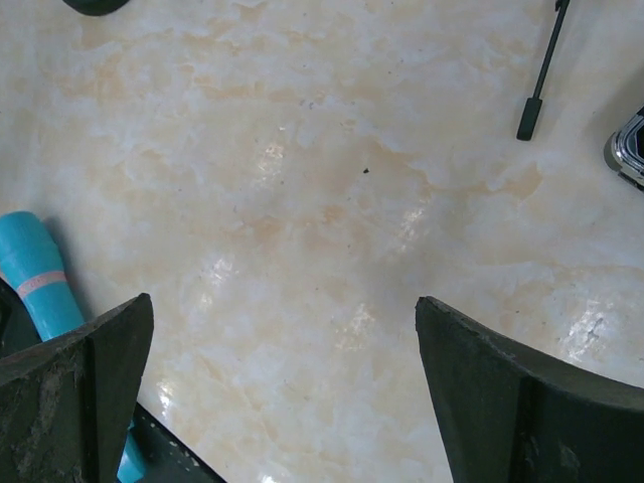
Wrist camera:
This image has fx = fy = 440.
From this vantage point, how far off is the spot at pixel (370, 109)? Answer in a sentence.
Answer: The camera is separated from the spot at pixel (370, 109) by 27.5 centimeters.
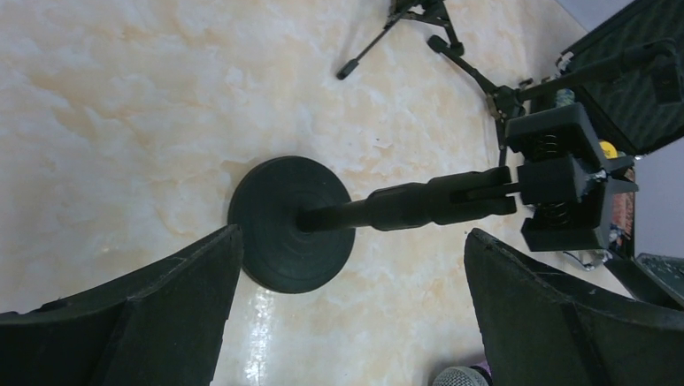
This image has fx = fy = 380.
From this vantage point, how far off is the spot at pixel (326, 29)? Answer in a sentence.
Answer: The camera is separated from the spot at pixel (326, 29) by 36.0 centimeters.
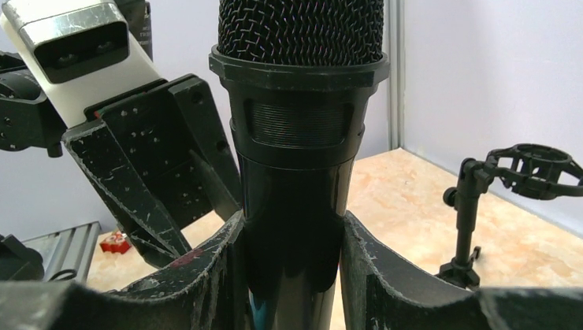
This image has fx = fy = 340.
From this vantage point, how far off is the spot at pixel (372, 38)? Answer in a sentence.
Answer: The camera is separated from the spot at pixel (372, 38) by 8.7 centimeters.
